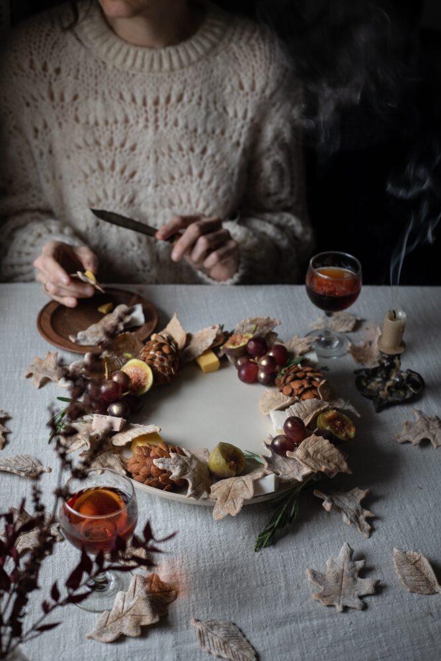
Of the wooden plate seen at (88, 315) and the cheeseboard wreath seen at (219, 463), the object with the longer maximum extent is the cheeseboard wreath.
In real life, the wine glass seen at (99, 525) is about 0.139 m long.
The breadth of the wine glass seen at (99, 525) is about 0.073 m.
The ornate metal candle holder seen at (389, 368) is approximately 0.082 m in width.
